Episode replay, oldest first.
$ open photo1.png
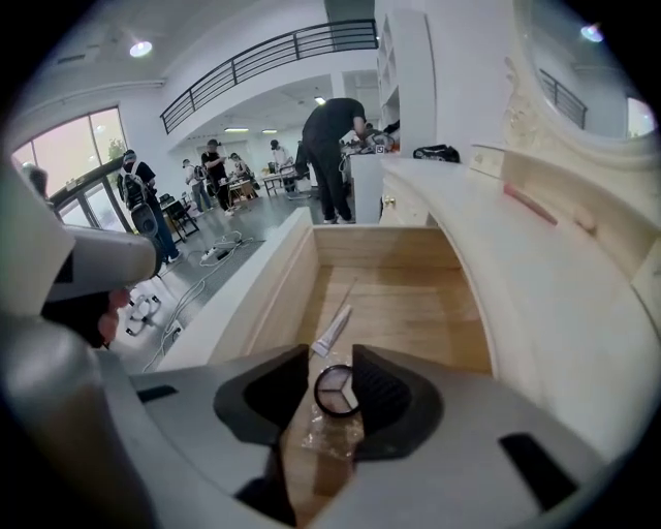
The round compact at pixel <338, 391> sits 4.7 in from the camera.
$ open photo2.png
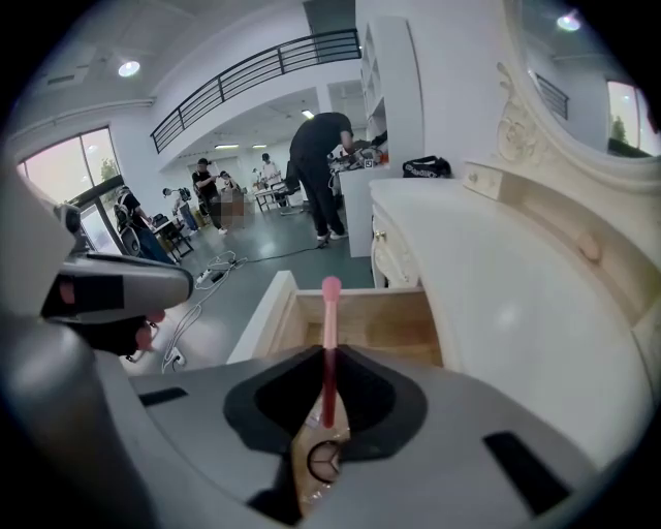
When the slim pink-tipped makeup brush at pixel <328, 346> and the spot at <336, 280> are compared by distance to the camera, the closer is the slim pink-tipped makeup brush at pixel <328, 346>.
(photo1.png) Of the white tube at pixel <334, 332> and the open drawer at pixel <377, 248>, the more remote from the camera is the open drawer.
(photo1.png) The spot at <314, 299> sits 8.7 in from the camera.
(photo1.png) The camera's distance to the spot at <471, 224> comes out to 3.9 in.
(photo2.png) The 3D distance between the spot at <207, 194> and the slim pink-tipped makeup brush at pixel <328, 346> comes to 137.7 in.
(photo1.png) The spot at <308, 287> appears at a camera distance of 8.6 in.
